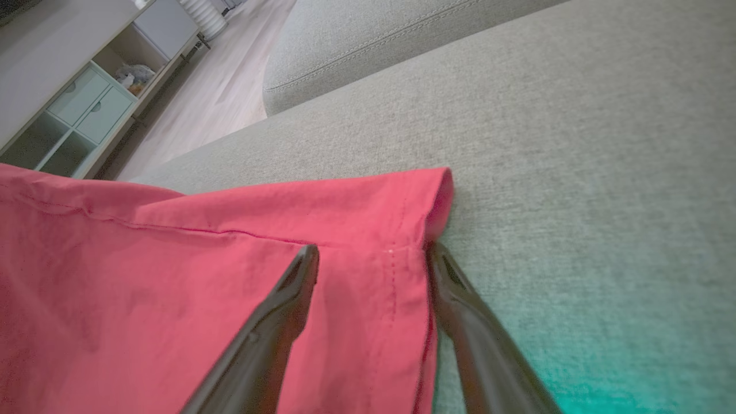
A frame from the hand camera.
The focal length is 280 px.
Pick the nearer of the point at (310, 85) and the point at (395, 158). -> The point at (395, 158).
Tell me the distance from the viewpoint to the point at (361, 334). -> 3.8 inches.
the point at (236, 158) further than 20 inches from cam -> No.
If I'm looking through this camera, how far away is the red cloth at (172, 276)? -> 5.8 inches.
I need the actual distance from the point at (395, 158) to the red cloth at (172, 276), not the on-screen one. -> 5.2 inches.
how far between the point at (284, 206) and the point at (310, 85) -> 12.1 inches.
